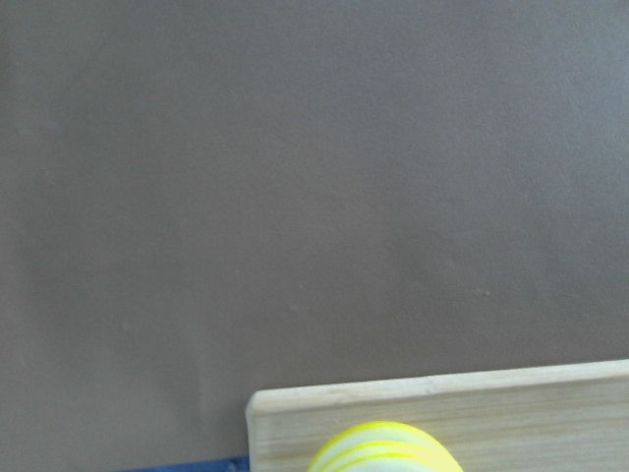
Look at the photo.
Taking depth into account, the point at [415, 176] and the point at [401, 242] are 27 mm apart.
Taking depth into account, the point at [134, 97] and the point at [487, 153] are 146 mm apart.
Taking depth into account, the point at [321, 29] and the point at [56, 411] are 186 mm apart.
